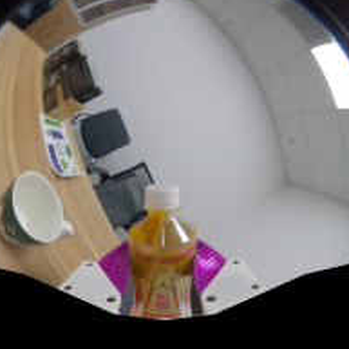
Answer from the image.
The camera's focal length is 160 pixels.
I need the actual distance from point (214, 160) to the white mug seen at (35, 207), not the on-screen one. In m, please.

1.64

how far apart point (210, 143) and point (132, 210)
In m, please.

1.04

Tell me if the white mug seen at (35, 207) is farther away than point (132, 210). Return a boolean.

False

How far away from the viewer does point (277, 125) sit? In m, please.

1.68

